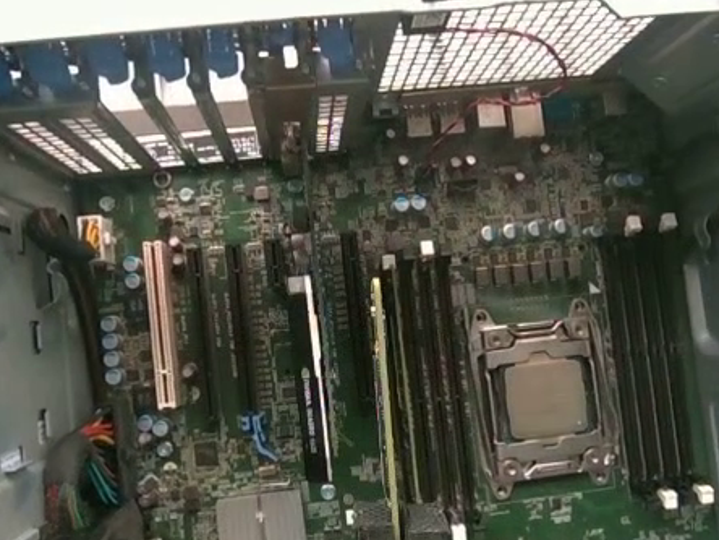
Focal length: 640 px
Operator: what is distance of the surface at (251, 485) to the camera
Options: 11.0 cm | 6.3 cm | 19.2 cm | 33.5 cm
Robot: 33.5 cm
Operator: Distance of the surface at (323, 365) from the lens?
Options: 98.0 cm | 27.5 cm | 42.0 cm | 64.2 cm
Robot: 27.5 cm
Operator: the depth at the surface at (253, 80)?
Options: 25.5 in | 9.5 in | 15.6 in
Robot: 9.5 in
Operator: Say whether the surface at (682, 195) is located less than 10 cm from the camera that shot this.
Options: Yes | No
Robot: No
